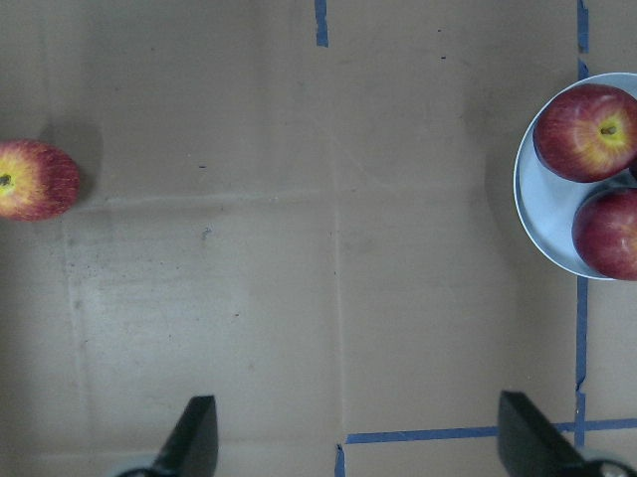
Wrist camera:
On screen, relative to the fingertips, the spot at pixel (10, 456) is lower.
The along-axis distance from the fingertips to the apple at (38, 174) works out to 21.1 cm.
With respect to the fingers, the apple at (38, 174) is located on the left.
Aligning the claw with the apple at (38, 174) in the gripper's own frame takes 23.5 cm to the left and 9.0 cm up.
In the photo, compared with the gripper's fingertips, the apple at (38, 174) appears higher.
